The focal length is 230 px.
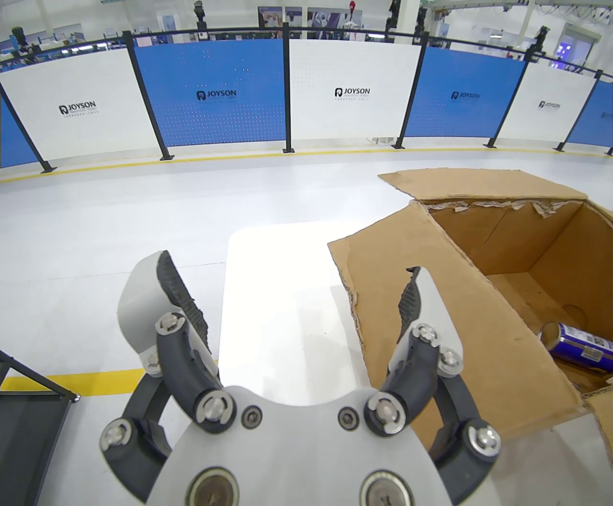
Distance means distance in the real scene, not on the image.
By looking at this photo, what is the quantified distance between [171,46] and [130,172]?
125.7 cm

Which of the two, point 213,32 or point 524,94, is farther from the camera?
point 524,94

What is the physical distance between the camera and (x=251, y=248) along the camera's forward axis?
17.75 inches

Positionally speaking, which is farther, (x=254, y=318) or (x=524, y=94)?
(x=524, y=94)

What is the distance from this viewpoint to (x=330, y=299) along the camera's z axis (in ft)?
1.210

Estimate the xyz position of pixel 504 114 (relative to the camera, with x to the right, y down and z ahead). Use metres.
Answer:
(2.803, -1.949, 2.868)

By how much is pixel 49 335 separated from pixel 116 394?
1.777ft

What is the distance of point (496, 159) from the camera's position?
2.776 metres

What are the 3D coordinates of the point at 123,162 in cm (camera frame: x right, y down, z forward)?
(-195.8, -108.7, 248.7)

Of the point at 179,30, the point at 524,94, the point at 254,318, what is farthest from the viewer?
the point at 524,94

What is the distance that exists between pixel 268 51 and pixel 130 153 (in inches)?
72.21

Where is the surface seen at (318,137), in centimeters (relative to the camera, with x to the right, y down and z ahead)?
(25.7, -146.0, 274.3)

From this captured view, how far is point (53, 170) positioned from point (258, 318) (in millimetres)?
3555

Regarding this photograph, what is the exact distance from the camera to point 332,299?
369 mm

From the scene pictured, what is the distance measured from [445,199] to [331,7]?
7.378 metres

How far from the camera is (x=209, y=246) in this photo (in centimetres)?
152.1

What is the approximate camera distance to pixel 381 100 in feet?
8.470

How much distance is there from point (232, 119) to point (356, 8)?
5.209 meters

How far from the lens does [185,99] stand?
226.1 cm

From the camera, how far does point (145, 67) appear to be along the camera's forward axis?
2.030 metres

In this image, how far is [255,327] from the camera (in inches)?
12.90

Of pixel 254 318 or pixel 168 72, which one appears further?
pixel 168 72

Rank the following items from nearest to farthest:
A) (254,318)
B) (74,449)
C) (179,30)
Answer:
(254,318) < (74,449) < (179,30)
